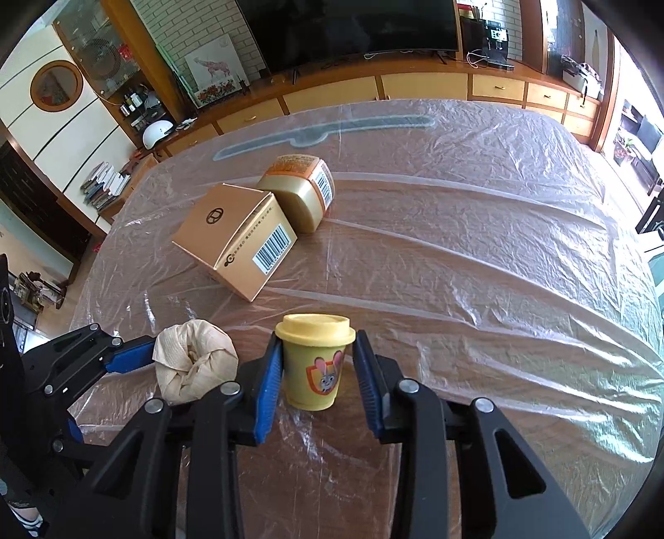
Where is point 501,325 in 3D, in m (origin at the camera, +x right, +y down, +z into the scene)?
(0.099, 0.025, 0.113)

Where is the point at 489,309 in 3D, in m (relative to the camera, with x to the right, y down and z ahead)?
(0.095, 0.016, 0.120)

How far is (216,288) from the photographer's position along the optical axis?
0.178m

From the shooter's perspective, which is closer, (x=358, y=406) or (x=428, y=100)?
(x=358, y=406)

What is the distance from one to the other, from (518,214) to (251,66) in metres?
2.030

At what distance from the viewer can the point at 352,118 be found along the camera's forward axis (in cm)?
24.4

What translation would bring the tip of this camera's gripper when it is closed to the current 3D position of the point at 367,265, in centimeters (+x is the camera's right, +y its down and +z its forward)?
(2.8, -4.5, 2.4)

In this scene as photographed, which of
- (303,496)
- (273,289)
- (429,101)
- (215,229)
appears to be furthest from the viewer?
(429,101)

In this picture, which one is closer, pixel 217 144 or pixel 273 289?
pixel 273 289

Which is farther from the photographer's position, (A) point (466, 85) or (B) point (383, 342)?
(A) point (466, 85)

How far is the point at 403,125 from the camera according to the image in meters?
0.217

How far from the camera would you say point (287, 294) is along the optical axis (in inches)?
6.26

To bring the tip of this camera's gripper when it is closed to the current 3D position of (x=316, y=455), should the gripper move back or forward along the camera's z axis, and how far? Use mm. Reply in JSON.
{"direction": "back", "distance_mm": 20}

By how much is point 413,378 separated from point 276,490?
3.86 inches

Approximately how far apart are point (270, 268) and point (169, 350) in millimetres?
83

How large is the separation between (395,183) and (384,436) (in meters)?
0.172

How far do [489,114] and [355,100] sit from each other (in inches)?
52.36

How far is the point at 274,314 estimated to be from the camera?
15.5cm

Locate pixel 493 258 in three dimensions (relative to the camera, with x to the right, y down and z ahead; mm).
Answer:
(107, -13, 132)

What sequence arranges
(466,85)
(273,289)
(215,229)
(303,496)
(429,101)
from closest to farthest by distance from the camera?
(303,496) < (215,229) < (273,289) < (429,101) < (466,85)

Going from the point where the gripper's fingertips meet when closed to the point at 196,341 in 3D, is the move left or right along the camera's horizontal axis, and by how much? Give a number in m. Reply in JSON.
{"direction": "left", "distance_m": 0.070}

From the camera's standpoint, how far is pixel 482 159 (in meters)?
0.171

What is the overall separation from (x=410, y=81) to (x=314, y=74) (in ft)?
1.889

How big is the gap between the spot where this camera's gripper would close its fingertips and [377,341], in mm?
29

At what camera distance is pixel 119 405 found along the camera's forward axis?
0.152 metres

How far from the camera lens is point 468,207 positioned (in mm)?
153

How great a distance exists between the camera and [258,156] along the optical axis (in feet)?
0.827
